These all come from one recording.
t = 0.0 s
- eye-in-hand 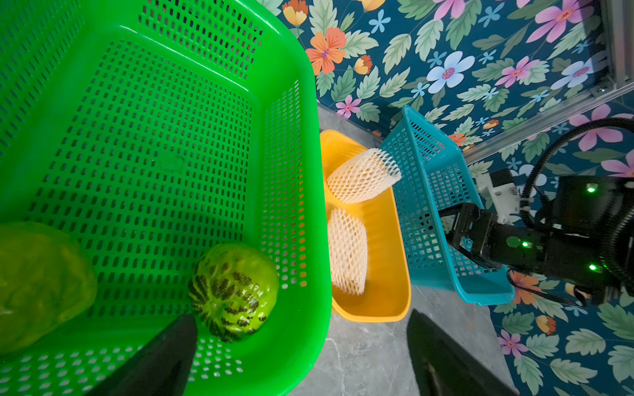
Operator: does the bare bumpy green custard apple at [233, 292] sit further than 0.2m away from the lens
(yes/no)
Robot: No
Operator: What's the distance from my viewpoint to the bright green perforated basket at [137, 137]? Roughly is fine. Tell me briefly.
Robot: I'd estimate 0.23m.
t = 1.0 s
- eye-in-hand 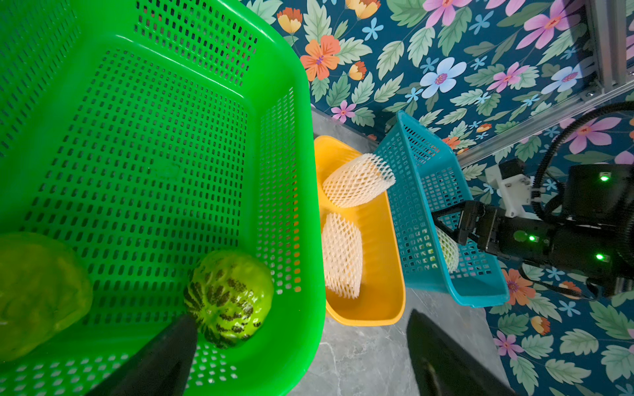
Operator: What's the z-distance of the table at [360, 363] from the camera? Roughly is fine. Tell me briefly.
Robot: It's 0.30m away.
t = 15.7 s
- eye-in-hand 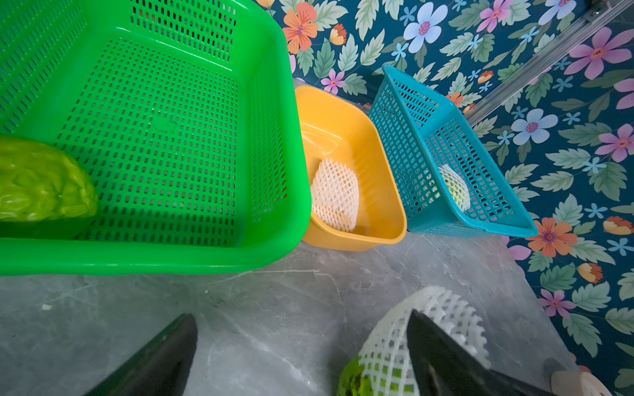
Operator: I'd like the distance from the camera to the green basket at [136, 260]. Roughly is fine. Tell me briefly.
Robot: 0.12m from the camera.
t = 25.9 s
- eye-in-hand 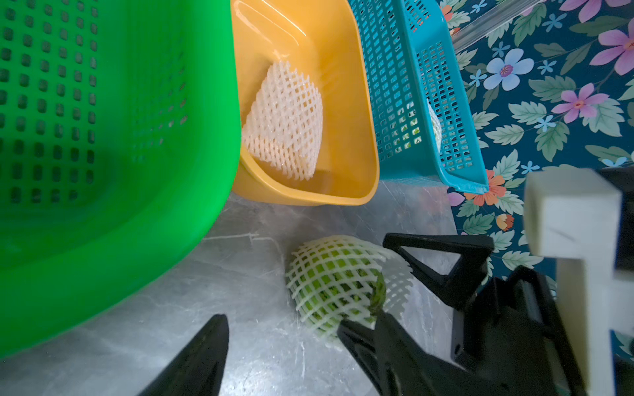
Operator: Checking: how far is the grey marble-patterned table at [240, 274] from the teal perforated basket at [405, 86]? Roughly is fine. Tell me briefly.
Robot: Around 0.27m, point to point.
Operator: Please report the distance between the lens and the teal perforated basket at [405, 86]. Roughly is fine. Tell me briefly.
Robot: Close to 0.27m.
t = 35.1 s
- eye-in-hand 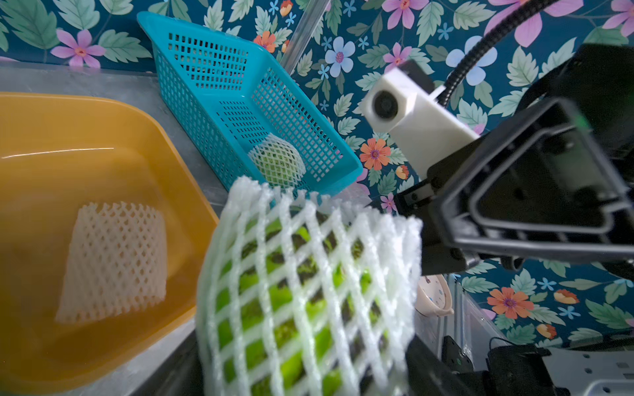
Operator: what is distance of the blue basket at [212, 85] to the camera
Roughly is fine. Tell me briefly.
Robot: I'd say 0.46m.
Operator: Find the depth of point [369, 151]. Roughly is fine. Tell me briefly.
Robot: 0.65m from the camera.
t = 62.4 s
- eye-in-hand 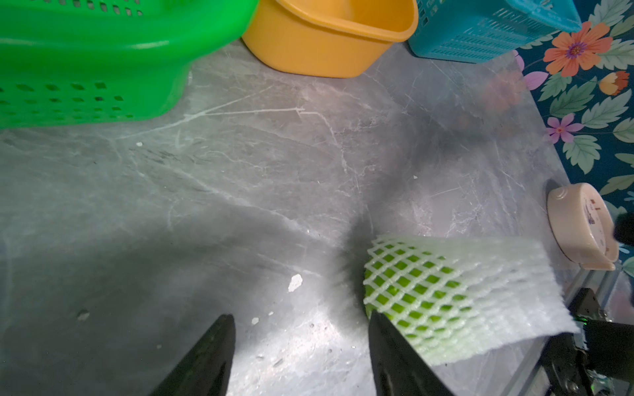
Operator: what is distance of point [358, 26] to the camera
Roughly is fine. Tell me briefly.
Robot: Estimated at 0.16m.
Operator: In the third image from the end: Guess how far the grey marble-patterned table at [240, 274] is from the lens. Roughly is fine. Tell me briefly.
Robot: Around 0.18m.
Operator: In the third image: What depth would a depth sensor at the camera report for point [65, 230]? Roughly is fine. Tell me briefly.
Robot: 0.18m, roughly.
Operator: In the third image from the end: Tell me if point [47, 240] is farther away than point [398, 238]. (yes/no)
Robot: No
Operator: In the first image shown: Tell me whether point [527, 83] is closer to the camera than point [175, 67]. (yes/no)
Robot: No
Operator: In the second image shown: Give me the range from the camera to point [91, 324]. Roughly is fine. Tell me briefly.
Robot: Roughly 0.17m from the viewpoint.
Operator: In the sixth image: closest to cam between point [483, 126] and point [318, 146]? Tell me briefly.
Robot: That would be point [318, 146].
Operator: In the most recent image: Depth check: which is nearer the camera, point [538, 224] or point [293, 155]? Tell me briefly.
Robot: Point [293, 155] is closer to the camera.
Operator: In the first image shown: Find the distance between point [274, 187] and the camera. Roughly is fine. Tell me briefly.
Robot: 0.27m or so.
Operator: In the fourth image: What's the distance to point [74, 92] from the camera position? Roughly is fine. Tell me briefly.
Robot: I'd say 0.13m.
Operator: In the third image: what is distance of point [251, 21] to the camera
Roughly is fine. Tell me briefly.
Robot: Roughly 0.33m.
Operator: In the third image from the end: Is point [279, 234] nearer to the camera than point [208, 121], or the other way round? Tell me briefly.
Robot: Should be point [208, 121].
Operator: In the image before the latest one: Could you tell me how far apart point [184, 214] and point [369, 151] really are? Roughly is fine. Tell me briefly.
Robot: About 0.53m.
